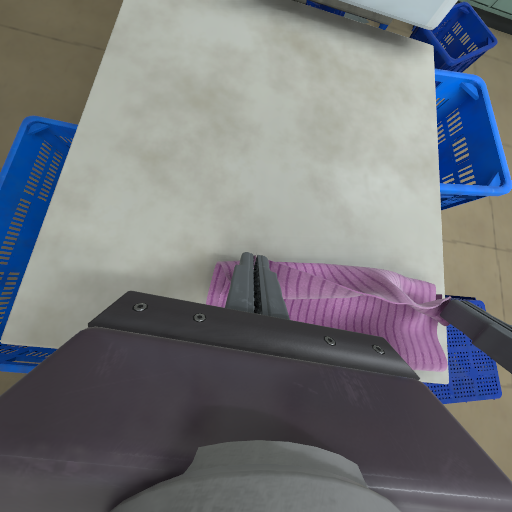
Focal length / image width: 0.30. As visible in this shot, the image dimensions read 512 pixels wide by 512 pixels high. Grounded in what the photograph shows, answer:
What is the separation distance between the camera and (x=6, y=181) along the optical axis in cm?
58.1

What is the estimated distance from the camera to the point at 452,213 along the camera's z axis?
1.149 meters

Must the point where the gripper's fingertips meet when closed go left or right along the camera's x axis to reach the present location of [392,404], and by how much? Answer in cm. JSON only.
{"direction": "right", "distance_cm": 4.2}

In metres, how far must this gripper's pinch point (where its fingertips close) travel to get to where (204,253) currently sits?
0.074

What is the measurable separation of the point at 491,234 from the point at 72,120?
8.335ft

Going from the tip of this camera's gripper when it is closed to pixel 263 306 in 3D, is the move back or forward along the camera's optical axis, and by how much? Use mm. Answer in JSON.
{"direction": "back", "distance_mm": 85}

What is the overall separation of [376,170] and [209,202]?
0.853 ft

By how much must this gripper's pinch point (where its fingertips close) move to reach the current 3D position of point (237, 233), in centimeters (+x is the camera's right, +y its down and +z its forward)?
(-2.1, -3.8, 5.0)

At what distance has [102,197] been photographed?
22.0cm

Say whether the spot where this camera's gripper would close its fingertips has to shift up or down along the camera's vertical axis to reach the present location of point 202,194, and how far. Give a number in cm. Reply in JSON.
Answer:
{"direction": "up", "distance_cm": 9.0}

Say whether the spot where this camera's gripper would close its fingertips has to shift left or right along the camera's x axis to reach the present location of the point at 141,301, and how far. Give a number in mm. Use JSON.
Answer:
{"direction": "left", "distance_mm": 39}

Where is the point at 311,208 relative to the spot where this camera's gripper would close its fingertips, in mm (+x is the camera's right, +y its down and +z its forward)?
(82, -76, 69)

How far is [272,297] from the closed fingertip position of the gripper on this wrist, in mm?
79

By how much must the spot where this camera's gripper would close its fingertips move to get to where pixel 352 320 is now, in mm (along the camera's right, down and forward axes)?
(129, 75, 48)

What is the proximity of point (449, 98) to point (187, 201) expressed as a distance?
896 mm

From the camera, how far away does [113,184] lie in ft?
0.735

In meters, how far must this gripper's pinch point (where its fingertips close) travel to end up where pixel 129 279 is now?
0.147

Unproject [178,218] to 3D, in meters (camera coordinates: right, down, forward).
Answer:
(-0.098, -0.048, 0.228)

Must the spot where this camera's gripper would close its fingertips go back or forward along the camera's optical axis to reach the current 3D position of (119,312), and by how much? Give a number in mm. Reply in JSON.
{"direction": "back", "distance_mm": 127}

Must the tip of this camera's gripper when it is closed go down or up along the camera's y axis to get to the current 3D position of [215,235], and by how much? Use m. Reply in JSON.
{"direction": "up", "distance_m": 0.035}
